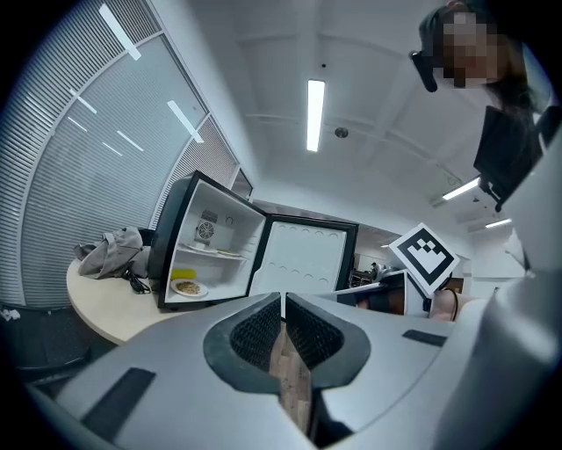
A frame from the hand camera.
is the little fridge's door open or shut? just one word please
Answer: open
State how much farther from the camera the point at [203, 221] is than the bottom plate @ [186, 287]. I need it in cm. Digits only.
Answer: 18.2
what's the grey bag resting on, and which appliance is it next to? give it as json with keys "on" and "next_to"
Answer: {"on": "table", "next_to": "mini fridge"}
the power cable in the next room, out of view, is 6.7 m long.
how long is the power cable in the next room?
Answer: 6.7 m long
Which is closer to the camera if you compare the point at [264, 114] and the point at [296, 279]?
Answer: point at [296, 279]
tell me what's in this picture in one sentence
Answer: a fisheye view over a gripper's dark jaws shows an office-like room with a small fridge holding some food on a light wooden table, a grey bag beside it, a black and white square marker to the right and a person with a blurred face at the top right.
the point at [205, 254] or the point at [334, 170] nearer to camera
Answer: point at [205, 254]
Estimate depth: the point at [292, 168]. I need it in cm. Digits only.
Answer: 326.2
